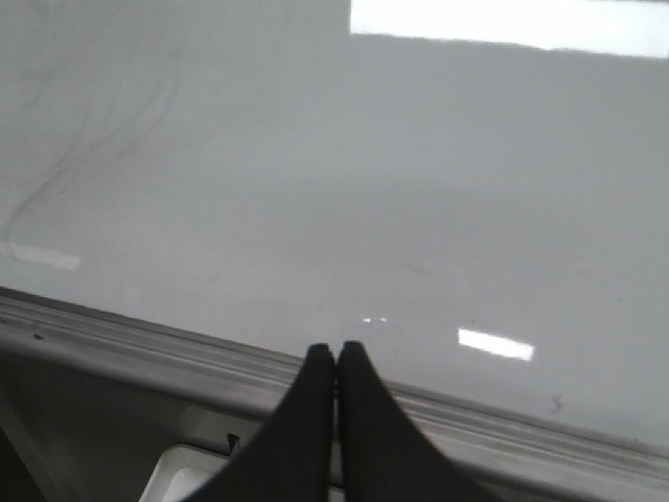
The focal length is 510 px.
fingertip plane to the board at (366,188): 7 centimeters
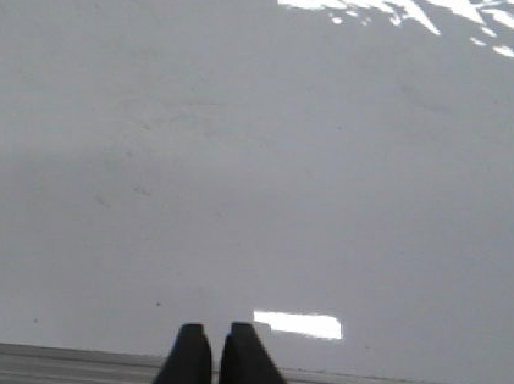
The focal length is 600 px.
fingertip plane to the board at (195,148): 9 centimeters
